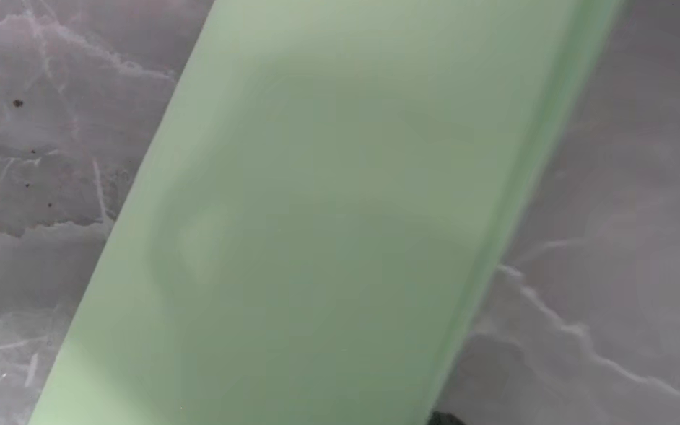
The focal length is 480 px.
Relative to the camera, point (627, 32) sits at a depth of 157 millimeters.
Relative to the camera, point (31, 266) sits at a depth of 152 millimeters.
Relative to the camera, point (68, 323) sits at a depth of 151 millimeters.
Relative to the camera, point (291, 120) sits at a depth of 152 millimeters.
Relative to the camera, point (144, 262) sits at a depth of 150 millimeters.
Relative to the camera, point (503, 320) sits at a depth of 152 millimeters.
